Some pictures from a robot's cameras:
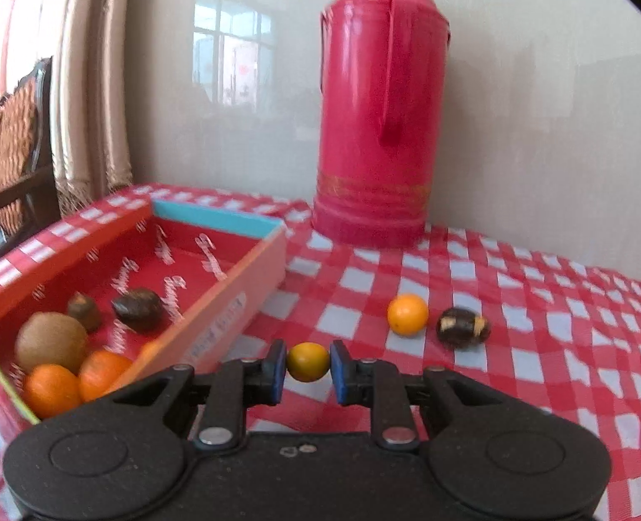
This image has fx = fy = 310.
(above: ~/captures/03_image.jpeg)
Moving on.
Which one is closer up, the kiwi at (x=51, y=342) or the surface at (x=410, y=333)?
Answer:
kiwi at (x=51, y=342)
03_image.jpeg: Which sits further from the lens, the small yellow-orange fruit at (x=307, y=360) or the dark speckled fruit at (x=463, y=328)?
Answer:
dark speckled fruit
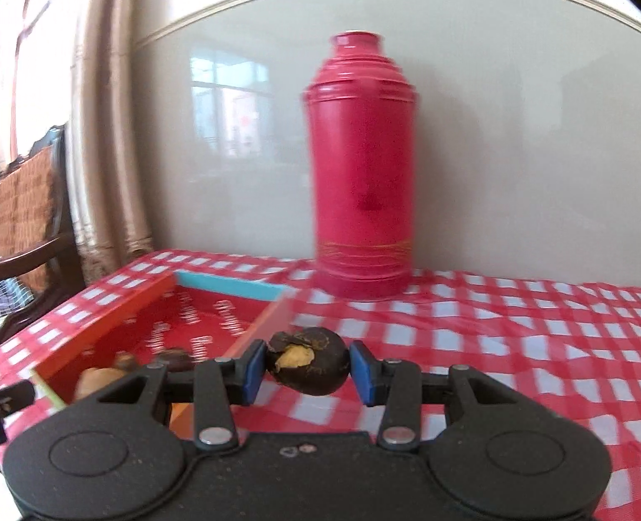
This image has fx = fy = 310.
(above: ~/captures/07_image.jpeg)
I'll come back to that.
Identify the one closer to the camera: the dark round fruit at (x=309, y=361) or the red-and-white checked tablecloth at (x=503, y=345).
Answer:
dark round fruit
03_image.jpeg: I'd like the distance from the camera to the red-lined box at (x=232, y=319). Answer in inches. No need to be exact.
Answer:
8
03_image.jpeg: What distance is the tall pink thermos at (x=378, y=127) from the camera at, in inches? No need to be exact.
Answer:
12
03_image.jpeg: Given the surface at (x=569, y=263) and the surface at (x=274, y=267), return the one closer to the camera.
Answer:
surface at (x=274, y=267)
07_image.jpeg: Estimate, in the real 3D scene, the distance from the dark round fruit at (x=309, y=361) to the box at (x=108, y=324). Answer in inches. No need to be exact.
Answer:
11
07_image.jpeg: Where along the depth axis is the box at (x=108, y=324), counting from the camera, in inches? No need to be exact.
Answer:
11
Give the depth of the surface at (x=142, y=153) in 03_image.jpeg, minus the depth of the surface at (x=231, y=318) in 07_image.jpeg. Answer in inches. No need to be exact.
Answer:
9
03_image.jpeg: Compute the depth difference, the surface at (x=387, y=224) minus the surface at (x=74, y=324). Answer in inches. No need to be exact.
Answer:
7
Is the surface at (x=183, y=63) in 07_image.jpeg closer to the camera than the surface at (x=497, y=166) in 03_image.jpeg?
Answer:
no
